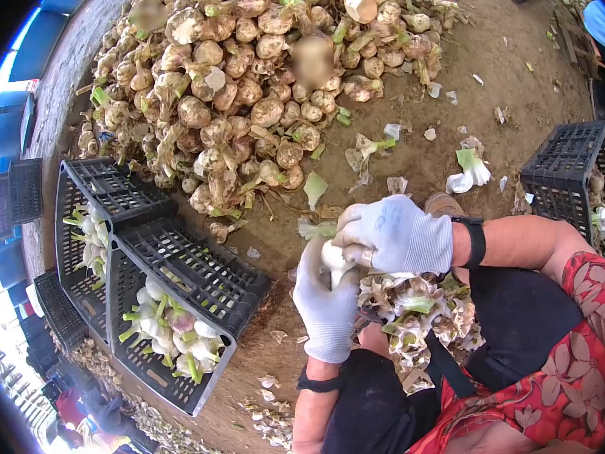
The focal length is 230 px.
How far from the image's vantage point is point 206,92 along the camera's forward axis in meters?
0.265

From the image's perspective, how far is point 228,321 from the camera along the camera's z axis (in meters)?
0.336

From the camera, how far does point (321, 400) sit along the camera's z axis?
0.246 metres

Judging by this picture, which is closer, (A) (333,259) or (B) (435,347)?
(A) (333,259)

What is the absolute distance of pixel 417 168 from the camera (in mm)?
422

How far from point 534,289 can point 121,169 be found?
33.03 inches

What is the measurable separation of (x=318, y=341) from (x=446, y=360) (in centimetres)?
25.7

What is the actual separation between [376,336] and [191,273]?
37.8 cm

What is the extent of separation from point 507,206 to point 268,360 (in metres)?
0.762

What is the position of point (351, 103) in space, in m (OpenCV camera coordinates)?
(0.096, -0.249, 0.416)

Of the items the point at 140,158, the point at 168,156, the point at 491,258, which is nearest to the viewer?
the point at 491,258

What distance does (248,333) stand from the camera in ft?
1.864

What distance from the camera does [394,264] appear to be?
0.219 metres

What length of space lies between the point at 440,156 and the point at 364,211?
0.306m

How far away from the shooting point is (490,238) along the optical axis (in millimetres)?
197

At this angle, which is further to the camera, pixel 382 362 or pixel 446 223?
pixel 382 362

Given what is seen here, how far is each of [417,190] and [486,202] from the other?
0.188 m

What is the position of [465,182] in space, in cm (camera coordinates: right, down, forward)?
(34.1, -9.3, 39.7)

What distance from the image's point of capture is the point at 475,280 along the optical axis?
0.284 metres

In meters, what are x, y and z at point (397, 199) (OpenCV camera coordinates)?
(0.100, -0.029, 0.231)

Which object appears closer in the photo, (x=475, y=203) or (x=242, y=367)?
(x=475, y=203)

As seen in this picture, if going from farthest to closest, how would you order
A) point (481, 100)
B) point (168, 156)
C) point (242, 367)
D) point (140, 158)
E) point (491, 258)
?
point (242, 367), point (140, 158), point (481, 100), point (168, 156), point (491, 258)

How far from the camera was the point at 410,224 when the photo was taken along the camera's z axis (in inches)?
8.37
